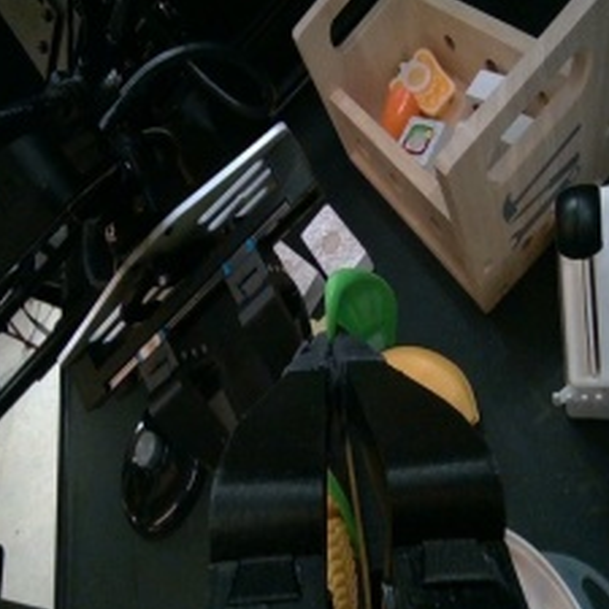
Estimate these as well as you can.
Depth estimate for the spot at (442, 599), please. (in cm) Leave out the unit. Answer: 6.6
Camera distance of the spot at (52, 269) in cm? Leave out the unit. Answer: 77.8
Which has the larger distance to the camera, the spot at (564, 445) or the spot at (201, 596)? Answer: spot at (201, 596)
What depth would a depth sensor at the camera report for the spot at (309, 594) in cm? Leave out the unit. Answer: 6.8
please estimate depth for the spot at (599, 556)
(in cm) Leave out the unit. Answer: 23.3
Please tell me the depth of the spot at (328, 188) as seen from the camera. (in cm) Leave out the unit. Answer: 47.0
